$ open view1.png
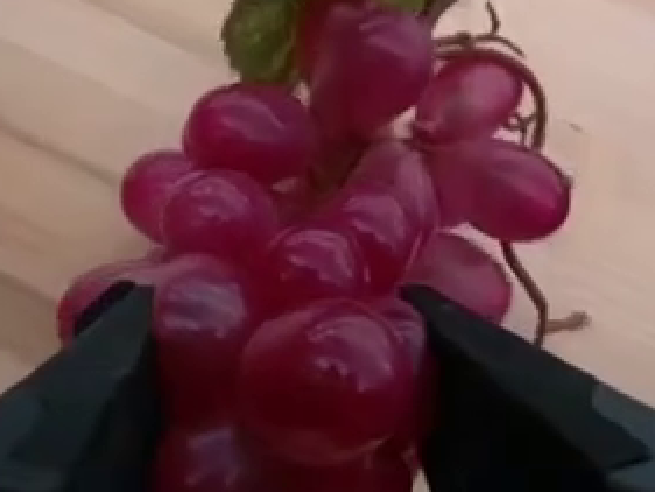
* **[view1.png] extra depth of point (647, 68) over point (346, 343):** 0.120 m.
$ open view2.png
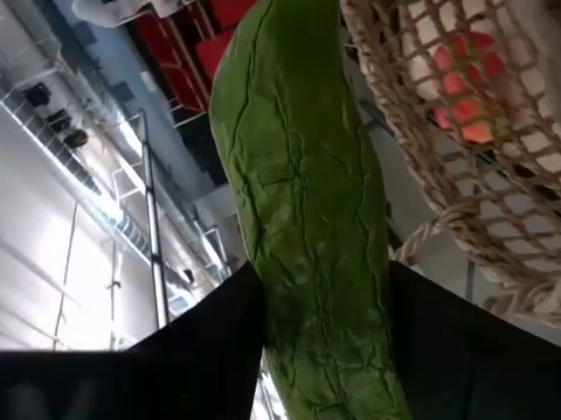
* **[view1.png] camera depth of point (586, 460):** 0.066 m.
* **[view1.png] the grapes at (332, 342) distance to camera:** 0.086 m.
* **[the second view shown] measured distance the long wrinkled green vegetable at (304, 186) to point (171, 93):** 5.300 m.
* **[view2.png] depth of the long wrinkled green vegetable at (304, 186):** 0.085 m.
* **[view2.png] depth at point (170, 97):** 4.995 m.
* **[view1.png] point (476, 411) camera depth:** 0.085 m.
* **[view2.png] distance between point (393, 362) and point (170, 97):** 5.336 m.
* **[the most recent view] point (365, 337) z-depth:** 0.088 m.
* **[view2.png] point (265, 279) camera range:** 0.089 m.
